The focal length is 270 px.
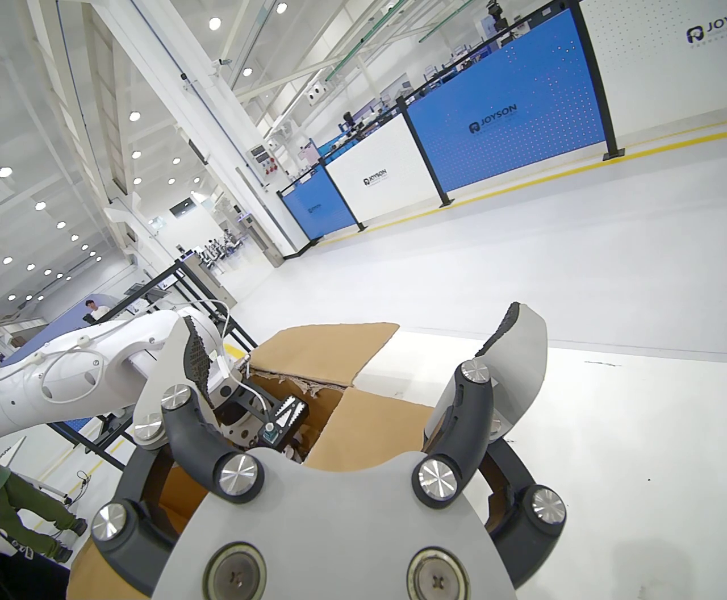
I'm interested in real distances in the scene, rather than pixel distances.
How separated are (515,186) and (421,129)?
1044 millimetres

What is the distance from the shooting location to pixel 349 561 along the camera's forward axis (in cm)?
4.7

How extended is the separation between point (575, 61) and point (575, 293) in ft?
5.542

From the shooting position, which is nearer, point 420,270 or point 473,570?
point 473,570

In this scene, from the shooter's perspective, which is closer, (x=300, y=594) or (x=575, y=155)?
(x=300, y=594)

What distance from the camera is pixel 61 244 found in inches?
188.96

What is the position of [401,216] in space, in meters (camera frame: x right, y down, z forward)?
(0.634, -0.962, 3.477)

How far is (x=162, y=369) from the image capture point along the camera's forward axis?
93mm

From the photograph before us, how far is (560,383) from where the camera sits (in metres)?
0.319

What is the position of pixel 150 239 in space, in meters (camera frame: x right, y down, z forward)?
(-3.606, -0.953, 4.859)

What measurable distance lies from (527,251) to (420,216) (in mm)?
1674

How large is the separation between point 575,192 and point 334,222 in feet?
10.208

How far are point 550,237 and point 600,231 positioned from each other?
245 millimetres

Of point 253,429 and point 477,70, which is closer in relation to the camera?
point 253,429

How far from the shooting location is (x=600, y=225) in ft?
4.565

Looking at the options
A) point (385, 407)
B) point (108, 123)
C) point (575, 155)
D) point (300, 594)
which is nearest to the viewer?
point (300, 594)

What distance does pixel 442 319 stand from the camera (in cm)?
155.6

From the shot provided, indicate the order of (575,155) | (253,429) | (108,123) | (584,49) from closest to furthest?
(253,429), (584,49), (575,155), (108,123)

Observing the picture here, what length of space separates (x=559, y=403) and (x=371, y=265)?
8.192 feet

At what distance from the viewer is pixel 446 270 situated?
1923mm

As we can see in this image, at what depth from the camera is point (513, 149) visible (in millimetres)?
2223

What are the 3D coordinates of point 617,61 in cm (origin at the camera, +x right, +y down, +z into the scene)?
(170.5, -146.9, 148.5)

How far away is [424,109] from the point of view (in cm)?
247.5
